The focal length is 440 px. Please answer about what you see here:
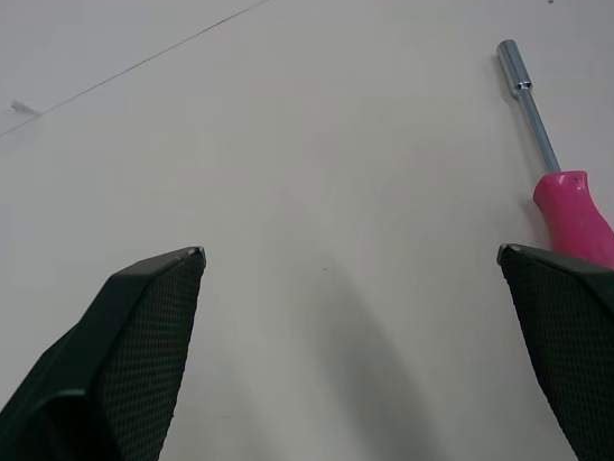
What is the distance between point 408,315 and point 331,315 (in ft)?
0.089

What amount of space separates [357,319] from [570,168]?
0.330ft

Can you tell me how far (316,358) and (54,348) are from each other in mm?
101

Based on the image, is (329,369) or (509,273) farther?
(329,369)

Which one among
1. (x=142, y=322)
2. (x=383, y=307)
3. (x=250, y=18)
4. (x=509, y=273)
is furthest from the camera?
(x=250, y=18)

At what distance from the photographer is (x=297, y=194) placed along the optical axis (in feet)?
0.621

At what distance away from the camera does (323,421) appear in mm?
142

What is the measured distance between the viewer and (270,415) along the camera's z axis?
0.145 meters

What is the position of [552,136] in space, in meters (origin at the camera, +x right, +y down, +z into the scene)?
(0.100, -0.038, 0.174)

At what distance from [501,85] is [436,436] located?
14.9 cm

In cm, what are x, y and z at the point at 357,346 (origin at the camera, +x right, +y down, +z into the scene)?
(1.7, 3.9, 15.1)

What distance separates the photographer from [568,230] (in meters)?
0.147

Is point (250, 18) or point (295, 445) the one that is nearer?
point (295, 445)

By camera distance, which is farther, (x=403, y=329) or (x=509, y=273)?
(x=403, y=329)

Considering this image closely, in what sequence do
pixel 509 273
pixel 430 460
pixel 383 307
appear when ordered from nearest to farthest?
pixel 509 273 < pixel 430 460 < pixel 383 307

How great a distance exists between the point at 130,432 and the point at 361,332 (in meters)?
0.098

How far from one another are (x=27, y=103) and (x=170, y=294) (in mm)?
273

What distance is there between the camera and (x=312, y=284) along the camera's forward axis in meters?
0.166

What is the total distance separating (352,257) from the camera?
0.167 metres

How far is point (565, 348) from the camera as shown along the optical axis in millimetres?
74

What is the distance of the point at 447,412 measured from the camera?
0.132 meters

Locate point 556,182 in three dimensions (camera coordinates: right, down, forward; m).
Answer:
(0.091, -0.018, 0.157)

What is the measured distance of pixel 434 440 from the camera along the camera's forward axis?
12.9 cm
